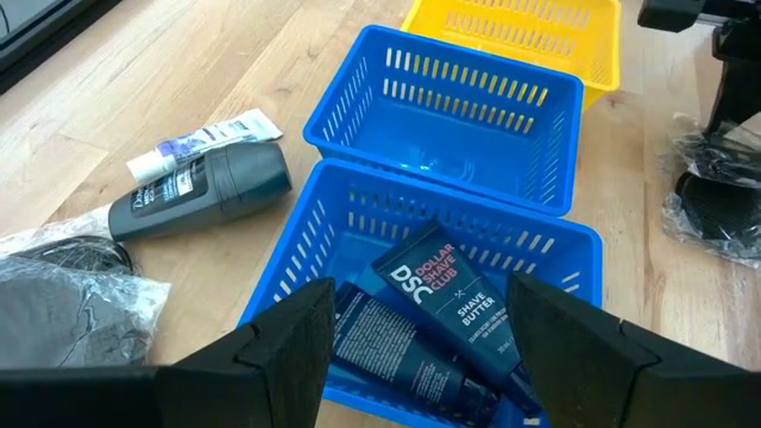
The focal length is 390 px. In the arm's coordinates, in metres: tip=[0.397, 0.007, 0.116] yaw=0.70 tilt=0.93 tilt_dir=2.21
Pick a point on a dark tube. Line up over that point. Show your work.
Dark tube: at (426, 269)
Going straight down, the gripper lands at: (388, 363)
Error right in the picture ≈ 0.018 m
Error up in the picture ≈ 0.043 m
Picture right, in the arm's axes = (cos(yaw), sin(yaw)) = (cos(0.70), sin(0.70)) = (0.765, 0.644)
Picture up, in the arm's axes = (-sin(yaw), cos(yaw)) = (-0.644, 0.765)
Move = error right × picture right + error up × picture up = 0.018 × (0.765, 0.644) + 0.043 × (-0.644, 0.765) = (-0.014, 0.044) m
Goal = tip + move = (0.397, 0.007) + (-0.014, 0.044) = (0.383, 0.051) m
Distance to move = √((-0.014)² + 0.044²) = 0.046 m
Already lined up (within 0.02 m)? 0.046 ≥ 0.02, so no
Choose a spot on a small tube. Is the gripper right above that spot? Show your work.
Small tube: at (250, 128)
Going straight down, the gripper lands at: (388, 363)
Error right in the picture ≈ -0.101 m
Error up in the picture ≈ 0.165 m
Picture right, in the arm's axes = (cos(yaw), sin(yaw)) = (cos(0.70), sin(0.70)) = (0.765, 0.644)
Picture up, in the arm's axes = (-sin(yaw), cos(yaw)) = (-0.644, 0.765)
Move = error right × picture right + error up × picture up = -0.101 × (0.765, 0.644) + 0.165 × (-0.644, 0.765) = (-0.184, 0.061) m
Goal = tip + move = (0.397, 0.007) + (-0.184, 0.061) = (0.213, 0.068) m
Distance to move = √((-0.184)² + 0.061²) = 0.194 m
Lined up (within 0.02 m)? 0.194 ≥ 0.02, so no
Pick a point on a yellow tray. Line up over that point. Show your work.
Yellow tray: at (555, 35)
Going straight down, the gripper lands at: (388, 363)
Error right in the picture ≈ 0.145 m
Error up in the picture ≈ 0.274 m
Picture right, in the arm's axes = (cos(yaw), sin(yaw)) = (cos(0.70), sin(0.70)) = (0.765, 0.644)
Picture up, in the arm's axes = (-sin(yaw), cos(yaw)) = (-0.644, 0.765)
Move = error right × picture right + error up × picture up = 0.145 × (0.765, 0.644) + 0.274 × (-0.644, 0.765) = (-0.066, 0.303) m
Goal = tip + move = (0.397, 0.007) + (-0.066, 0.303) = (0.331, 0.310) m
Distance to move = √((-0.066)² + 0.303²) = 0.310 m
Already lined up (within 0.02 m)? 0.310 ≥ 0.02, so no
